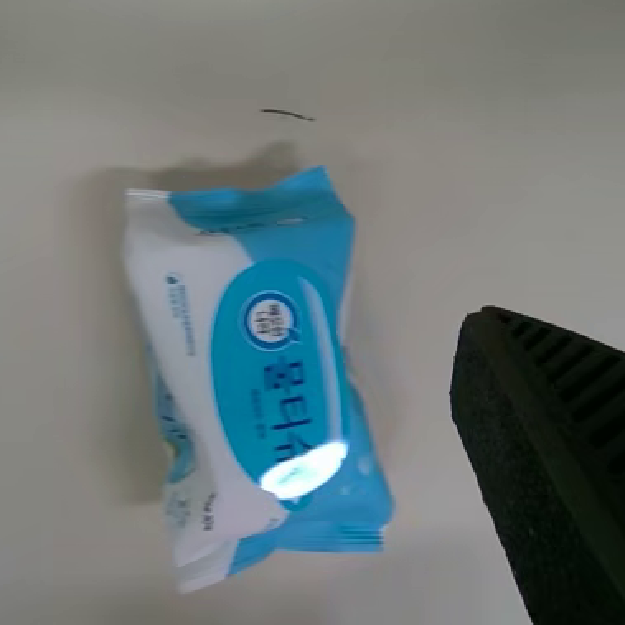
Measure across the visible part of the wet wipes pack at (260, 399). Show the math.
Physical span ≈ 13.2 cm
Edge pixels: (232, 189), (281, 547)
Span in pixels = √((281 - 232)² + (547 - 189)²) = 361 px
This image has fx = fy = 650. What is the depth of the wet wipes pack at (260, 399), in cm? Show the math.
Distance = focal length · physical span / span in pixels = 650 · 13.2 / 361 = 23.8 cm
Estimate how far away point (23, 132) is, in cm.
24.1
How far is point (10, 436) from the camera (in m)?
0.242
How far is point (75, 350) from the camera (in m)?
0.247
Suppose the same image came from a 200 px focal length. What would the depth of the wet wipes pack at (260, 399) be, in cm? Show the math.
Distance = focal length · physical span / span in pixels = 200 · 13.2 / 361 = 7.3 cm
